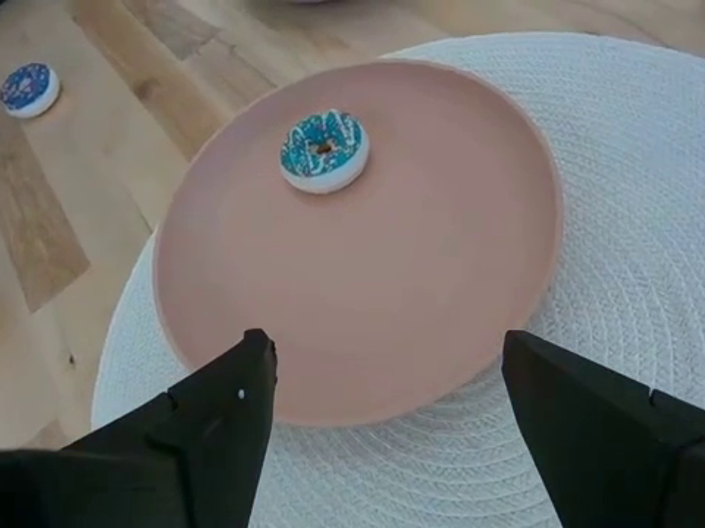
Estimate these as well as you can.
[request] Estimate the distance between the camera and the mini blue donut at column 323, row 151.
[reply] Around 24.9 cm.
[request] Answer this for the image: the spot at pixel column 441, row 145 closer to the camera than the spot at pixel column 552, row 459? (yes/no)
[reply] No.
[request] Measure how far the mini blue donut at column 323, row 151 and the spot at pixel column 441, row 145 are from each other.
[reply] roughly 6.1 cm
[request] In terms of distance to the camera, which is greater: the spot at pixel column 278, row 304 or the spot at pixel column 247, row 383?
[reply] The spot at pixel column 278, row 304 is more distant.
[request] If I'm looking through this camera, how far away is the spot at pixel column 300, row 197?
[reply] The depth is 25.9 cm.
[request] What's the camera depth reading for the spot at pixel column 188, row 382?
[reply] That's 7.9 cm.
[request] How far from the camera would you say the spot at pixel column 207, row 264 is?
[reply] Somewhere near 24.7 cm.
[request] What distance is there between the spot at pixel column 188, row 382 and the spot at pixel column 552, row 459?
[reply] They're about 6.6 cm apart.
